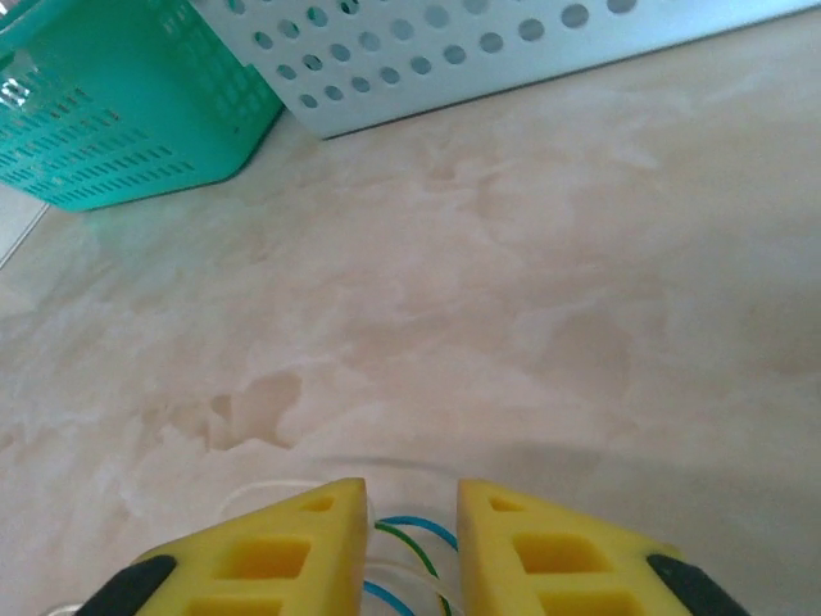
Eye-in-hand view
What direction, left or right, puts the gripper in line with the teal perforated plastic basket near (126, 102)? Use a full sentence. The lateral correction needed for the teal perforated plastic basket near (126, 102) is to the left.
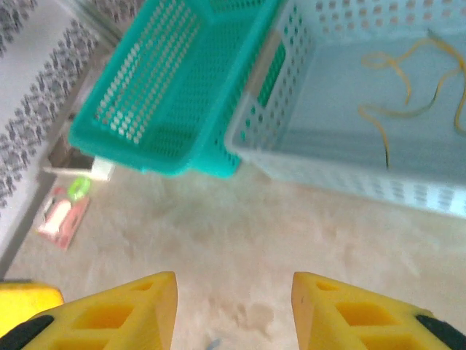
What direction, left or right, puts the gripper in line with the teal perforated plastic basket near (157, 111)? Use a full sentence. The lateral correction needed for the teal perforated plastic basket near (157, 111) is to the left.
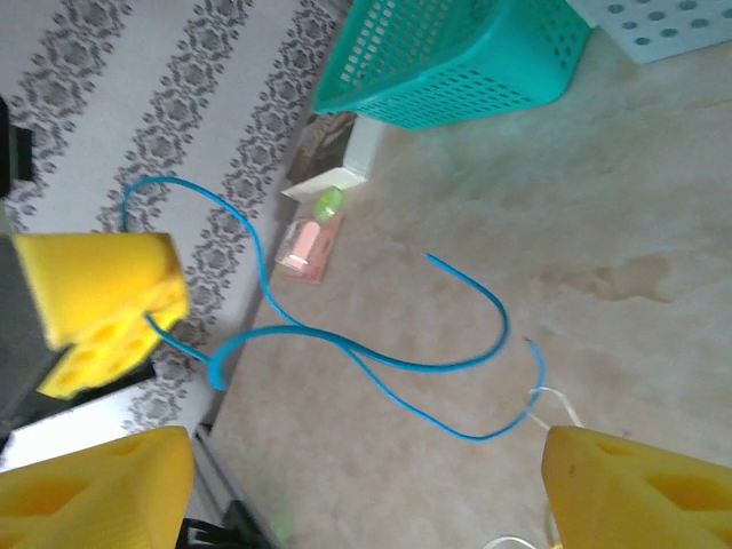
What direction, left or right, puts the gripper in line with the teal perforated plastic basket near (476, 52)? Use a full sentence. The lateral correction needed for the teal perforated plastic basket near (476, 52) is to the right.
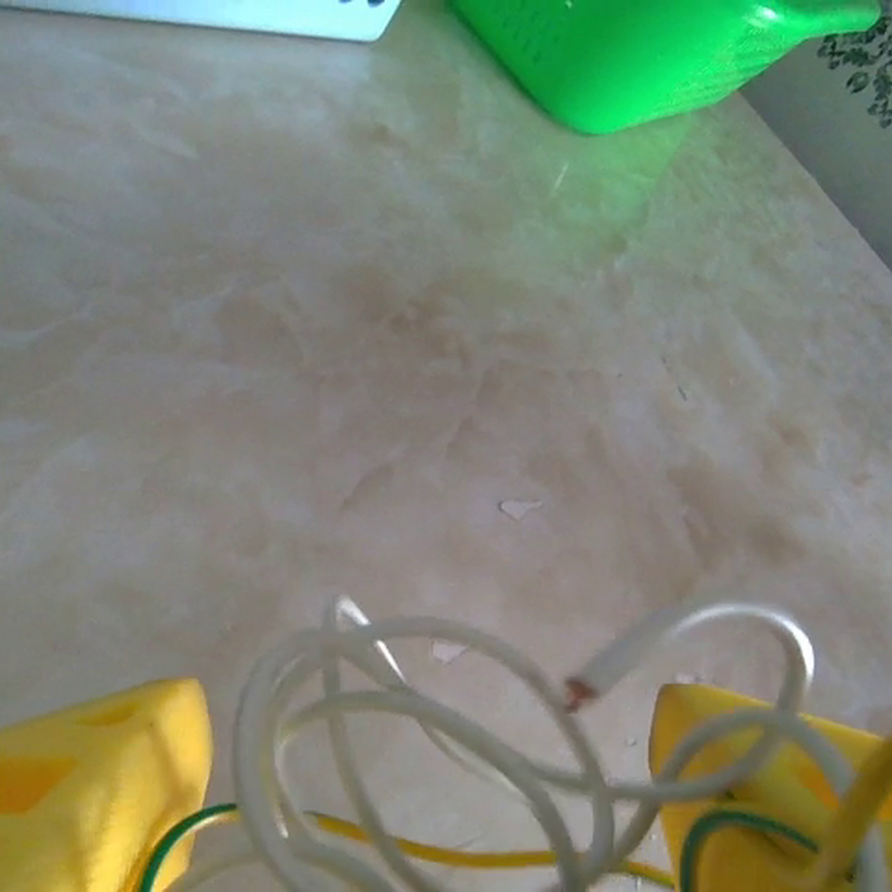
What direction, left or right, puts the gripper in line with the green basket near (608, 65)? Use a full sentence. The lateral correction needed for the green basket near (608, 65) is to the right.
